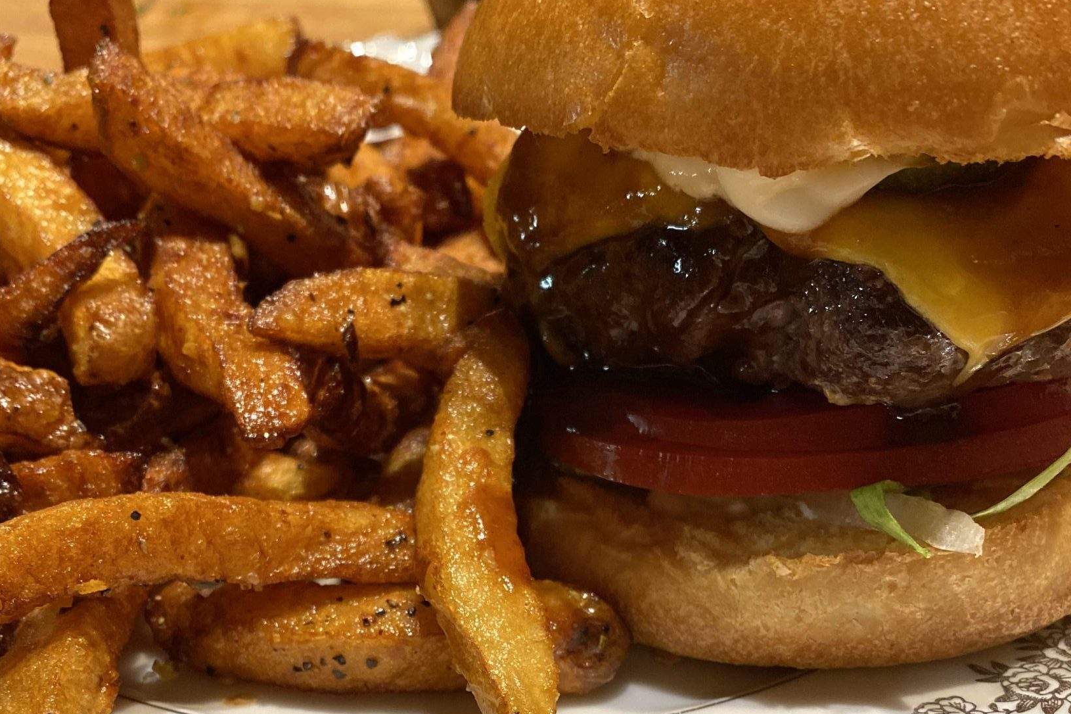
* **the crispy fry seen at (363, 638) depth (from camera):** 0.281 m
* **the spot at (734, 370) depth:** 0.285 m
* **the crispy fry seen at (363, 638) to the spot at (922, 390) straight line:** 0.089 m
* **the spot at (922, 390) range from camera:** 0.272 m
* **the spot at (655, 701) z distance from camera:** 0.291 m
